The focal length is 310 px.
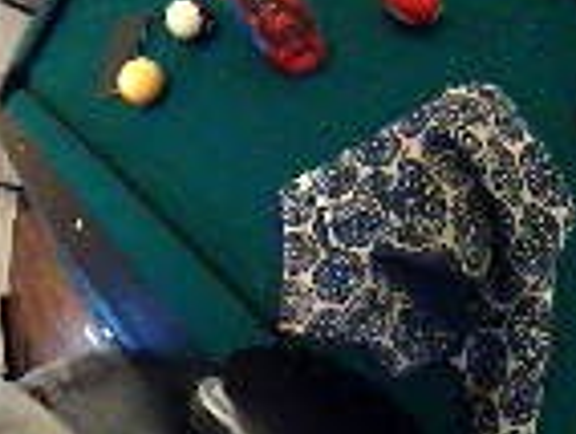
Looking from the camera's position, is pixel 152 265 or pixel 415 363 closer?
pixel 415 363

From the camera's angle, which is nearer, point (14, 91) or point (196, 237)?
point (196, 237)

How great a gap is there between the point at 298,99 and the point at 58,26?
2.234 feet

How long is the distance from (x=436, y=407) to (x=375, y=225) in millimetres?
146

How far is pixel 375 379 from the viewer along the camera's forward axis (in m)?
0.23

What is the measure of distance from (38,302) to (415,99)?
84.54 inches

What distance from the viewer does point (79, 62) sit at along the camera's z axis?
1.604 feet

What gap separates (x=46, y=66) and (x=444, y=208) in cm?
79.2

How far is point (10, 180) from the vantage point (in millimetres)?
1736

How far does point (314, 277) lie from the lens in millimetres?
261

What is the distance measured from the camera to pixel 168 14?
1.105 ft

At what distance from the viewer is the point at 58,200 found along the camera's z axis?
0.38m

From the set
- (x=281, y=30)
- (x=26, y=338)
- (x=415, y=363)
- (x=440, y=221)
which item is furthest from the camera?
(x=26, y=338)

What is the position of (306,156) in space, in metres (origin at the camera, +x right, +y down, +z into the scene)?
(0.017, -0.055, 0.296)

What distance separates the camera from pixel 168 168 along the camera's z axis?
0.35 metres

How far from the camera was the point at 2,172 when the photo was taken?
5.514 ft

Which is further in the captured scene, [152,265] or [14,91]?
[14,91]

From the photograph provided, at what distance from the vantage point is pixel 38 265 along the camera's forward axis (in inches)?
61.33

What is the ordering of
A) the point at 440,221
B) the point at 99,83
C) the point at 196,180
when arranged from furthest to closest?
the point at 99,83 → the point at 196,180 → the point at 440,221

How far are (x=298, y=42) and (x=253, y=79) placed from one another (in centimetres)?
7.1

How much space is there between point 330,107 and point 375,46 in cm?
7.7

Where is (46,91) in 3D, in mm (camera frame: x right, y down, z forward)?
(-468, -300, 525)

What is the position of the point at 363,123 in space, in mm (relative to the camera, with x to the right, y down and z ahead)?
(67, -82, 285)
